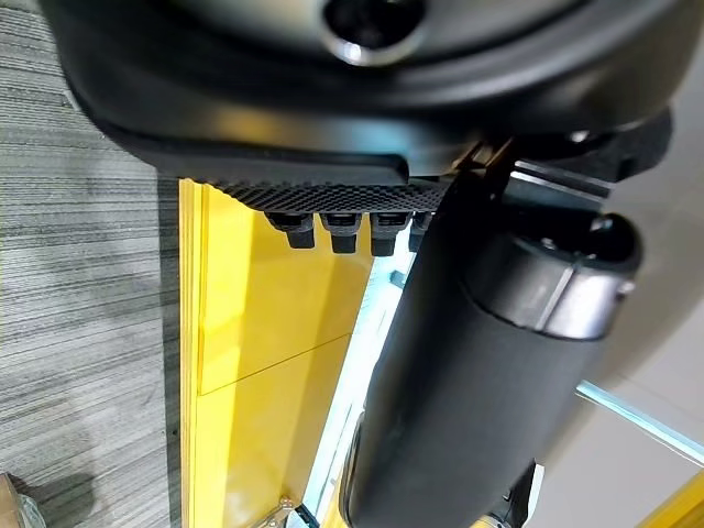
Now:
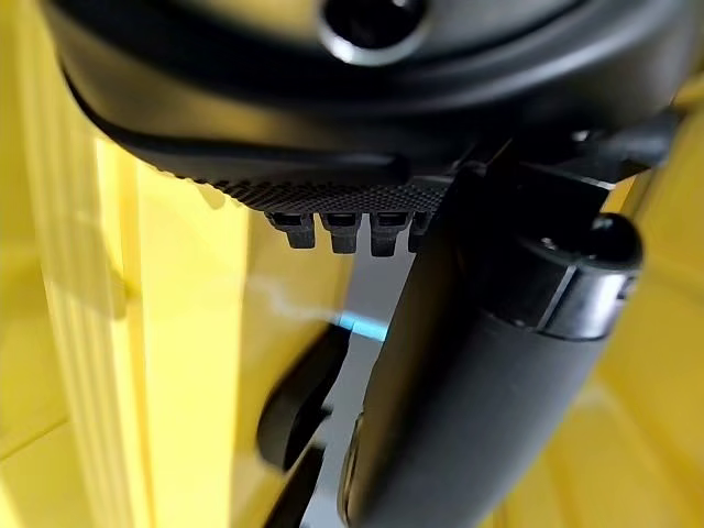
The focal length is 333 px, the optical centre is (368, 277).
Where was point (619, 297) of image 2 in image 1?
on the gripper
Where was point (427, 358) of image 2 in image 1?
on the gripper
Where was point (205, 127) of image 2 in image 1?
on the gripper
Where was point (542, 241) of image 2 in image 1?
on the gripper
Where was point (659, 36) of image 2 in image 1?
on the gripper
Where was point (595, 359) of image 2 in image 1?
on the gripper
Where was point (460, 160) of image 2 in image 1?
on the gripper
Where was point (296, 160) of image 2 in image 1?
on the gripper
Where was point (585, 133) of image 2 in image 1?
on the gripper
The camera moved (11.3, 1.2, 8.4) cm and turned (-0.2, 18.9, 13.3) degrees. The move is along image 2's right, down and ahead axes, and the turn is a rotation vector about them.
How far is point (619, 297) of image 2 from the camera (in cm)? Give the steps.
In image 1: it moves with the camera, so can't triangulate
Estimated depth ≈ 5.8 cm
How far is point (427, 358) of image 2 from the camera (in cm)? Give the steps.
In image 1: it moves with the camera, so can't triangulate
Estimated depth ≈ 7.3 cm
